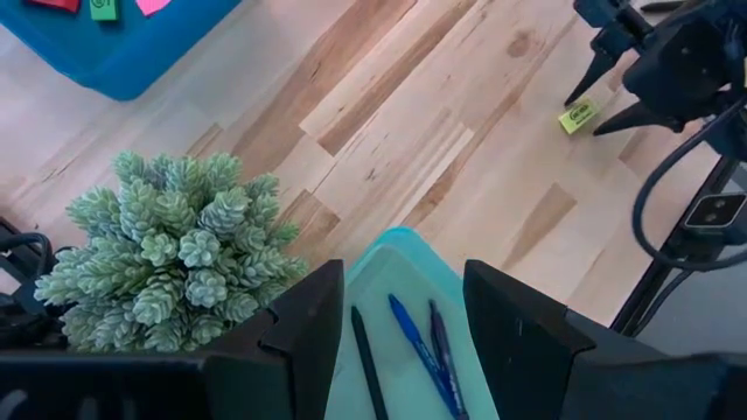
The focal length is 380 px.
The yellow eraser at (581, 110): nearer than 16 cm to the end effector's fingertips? nope
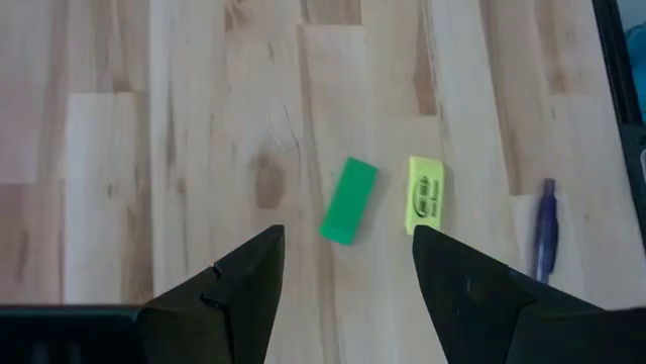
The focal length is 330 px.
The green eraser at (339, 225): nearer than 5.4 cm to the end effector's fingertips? nope
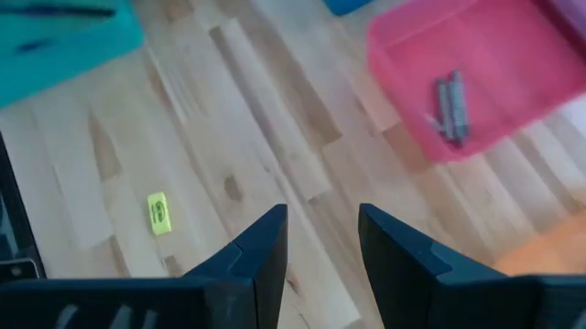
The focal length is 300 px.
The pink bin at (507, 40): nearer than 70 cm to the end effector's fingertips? yep
